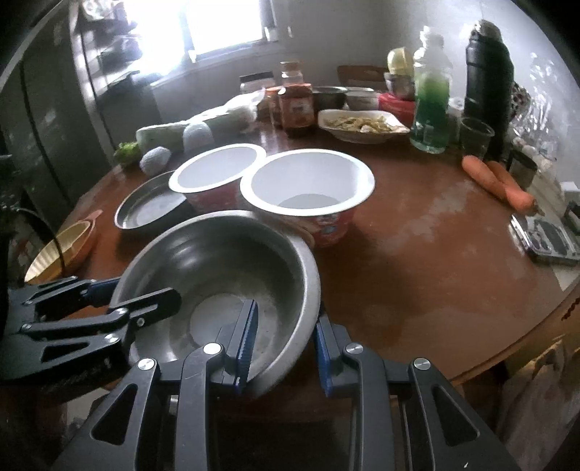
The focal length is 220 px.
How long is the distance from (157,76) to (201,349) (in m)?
1.415

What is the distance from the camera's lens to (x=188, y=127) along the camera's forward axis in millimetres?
355

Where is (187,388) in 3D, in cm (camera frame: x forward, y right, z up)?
(5.5, -3.1, -4.5)

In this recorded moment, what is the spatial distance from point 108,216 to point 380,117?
1.846 ft

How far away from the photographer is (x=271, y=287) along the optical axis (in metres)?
0.158

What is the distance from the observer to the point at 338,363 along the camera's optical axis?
0.242ft

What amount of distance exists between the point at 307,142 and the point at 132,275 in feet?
1.133

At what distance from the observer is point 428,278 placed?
6.06 inches

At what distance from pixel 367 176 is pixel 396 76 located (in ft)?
1.159

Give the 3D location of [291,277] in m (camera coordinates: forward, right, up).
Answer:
(0.145, 0.004, -0.020)

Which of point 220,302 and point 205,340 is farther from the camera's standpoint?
point 220,302

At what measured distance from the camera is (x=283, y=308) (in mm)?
145

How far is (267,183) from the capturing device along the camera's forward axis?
0.666 ft

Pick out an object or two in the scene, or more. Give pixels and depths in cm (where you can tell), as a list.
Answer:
- small scale (551, 238)
- yellow shell plate (72, 240)
- steel bowl (225, 261): 17.6 cm
- round wooden table (435, 246): 17.3 cm

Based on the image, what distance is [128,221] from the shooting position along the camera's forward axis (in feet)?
0.878

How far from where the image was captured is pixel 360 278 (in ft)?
0.543

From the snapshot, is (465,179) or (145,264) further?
(465,179)
